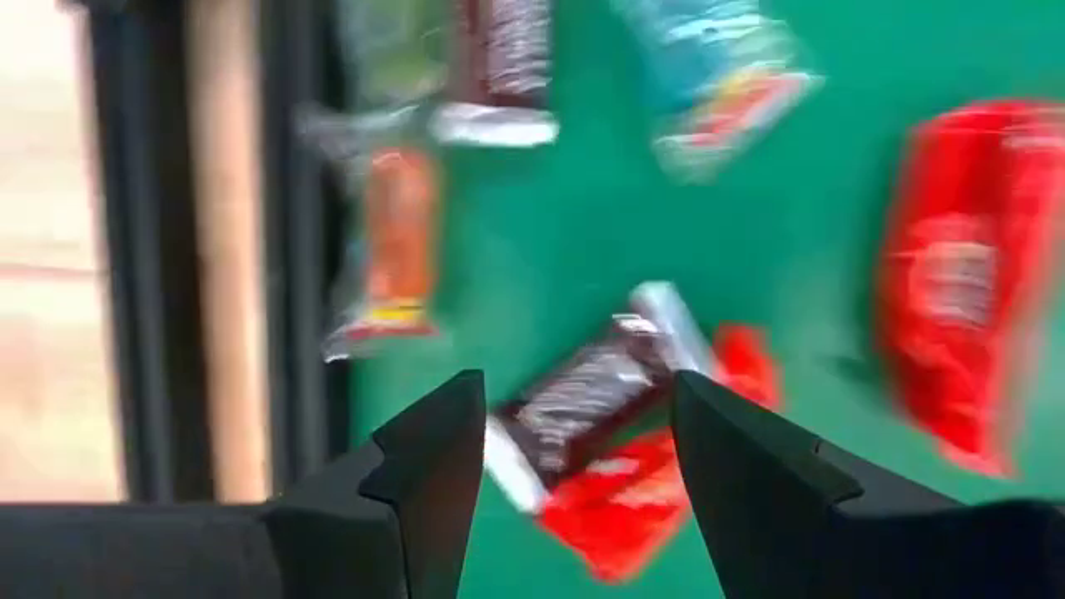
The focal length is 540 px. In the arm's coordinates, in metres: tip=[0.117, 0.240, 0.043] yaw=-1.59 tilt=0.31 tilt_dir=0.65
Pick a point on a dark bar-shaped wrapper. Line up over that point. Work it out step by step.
Dark bar-shaped wrapper: at (553, 426)
Spot straight below the gripper: (602, 356)
Offset right in the picture ≈ -0.015 m
Offset up in the picture ≈ -0.021 m
Picture right, in the arm's axes = (cos(yaw), sin(yaw)) = (cos(-1.59), sin(-1.59)) = (-0.019, -1.000)
Picture up, in the arm's axes = (-sin(yaw), cos(yaw)) = (1.000, -0.019)
Move = offset right × picture right + offset up × picture up = -0.015 × (-0.019, -1.000) + (-0.021) × (1.000, -0.019) = (-0.021, 0.015) m
Target = tip + move = (0.117, 0.240) + (-0.021, 0.015) = (0.096, 0.255) m
Length of the move = √((-0.021)² + 0.015²) = 0.026 m
Lined up to begin with (within 0.02 m)? 0.026 ≥ 0.02, so no
